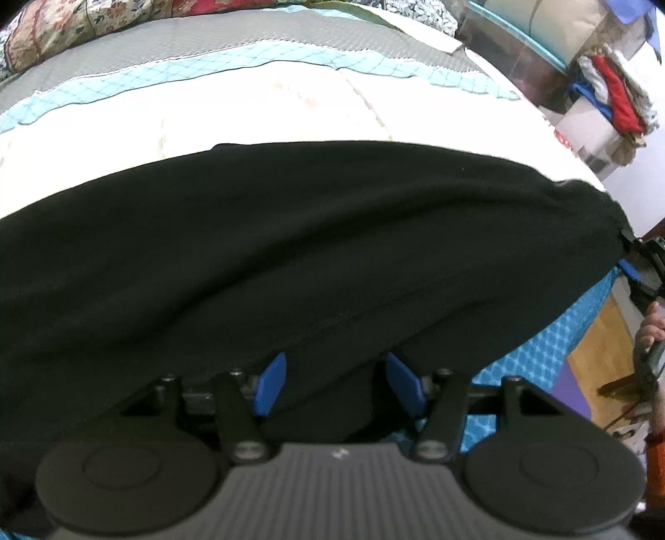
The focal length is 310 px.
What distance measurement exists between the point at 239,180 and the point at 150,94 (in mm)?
220

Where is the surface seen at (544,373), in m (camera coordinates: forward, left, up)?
(0.194, -0.157, -0.068)

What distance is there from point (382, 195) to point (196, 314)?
12.1 centimetres

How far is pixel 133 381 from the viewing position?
0.369 ft

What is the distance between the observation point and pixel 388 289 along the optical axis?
16.1cm

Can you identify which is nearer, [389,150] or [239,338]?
[239,338]

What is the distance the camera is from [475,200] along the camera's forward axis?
0.198 meters

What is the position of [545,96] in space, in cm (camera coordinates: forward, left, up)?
(57.0, -54.1, 49.5)

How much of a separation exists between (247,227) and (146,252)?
5.7 cm

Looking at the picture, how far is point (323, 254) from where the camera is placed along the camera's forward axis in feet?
0.530

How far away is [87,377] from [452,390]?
0.507ft

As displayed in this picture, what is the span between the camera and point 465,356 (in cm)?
16.2

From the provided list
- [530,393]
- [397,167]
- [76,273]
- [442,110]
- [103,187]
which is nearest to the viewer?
[530,393]

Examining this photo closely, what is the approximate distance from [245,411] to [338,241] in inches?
4.40

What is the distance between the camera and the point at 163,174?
15.5 cm

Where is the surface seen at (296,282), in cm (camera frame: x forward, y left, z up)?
(15.0, 2.1, 0.1)

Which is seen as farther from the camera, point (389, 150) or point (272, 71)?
point (272, 71)

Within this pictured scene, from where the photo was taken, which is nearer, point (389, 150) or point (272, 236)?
point (272, 236)

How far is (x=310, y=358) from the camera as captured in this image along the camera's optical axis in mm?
139

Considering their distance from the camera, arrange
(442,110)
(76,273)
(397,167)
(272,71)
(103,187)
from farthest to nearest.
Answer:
1. (442,110)
2. (272,71)
3. (397,167)
4. (103,187)
5. (76,273)

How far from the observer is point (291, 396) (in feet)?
0.431

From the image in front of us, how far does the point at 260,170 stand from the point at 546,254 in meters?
0.212

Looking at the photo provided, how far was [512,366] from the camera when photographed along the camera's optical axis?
0.189 metres
